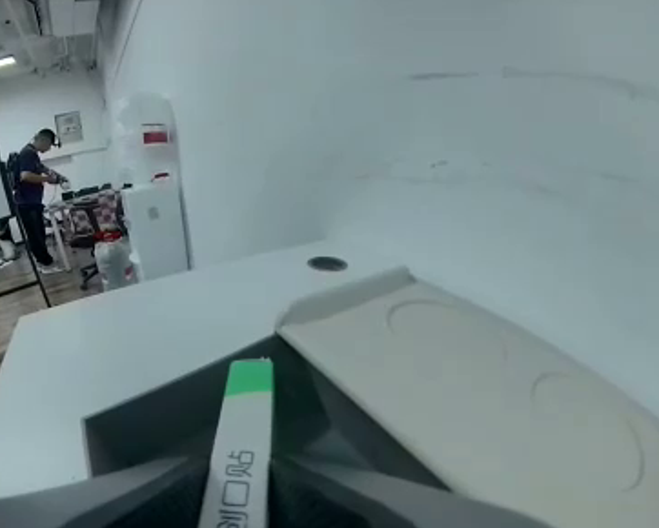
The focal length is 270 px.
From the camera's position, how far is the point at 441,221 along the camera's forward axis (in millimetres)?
442

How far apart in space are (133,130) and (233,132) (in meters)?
0.707

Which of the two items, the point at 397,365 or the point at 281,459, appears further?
the point at 397,365

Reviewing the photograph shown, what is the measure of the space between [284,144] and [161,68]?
1.211m

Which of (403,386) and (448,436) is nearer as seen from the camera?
(448,436)

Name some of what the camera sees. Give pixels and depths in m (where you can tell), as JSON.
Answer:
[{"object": "person", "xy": [35, 179]}, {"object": "package", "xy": [243, 406], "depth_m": 0.100}]

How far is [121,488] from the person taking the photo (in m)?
0.043

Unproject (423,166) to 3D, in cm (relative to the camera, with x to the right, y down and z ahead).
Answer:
(14.9, -15.2, 44.8)

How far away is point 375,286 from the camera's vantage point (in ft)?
0.697

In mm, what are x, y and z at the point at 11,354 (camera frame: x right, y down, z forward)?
(-342, 85, 160)

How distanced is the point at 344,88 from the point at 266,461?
0.598m

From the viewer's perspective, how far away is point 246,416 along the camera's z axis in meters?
0.097

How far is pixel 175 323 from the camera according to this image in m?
0.267

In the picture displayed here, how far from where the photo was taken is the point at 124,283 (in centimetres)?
162.4

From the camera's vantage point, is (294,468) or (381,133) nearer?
(294,468)

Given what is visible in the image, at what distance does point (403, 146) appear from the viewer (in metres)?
0.466

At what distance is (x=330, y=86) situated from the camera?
0.539m

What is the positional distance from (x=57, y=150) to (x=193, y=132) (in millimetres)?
4446
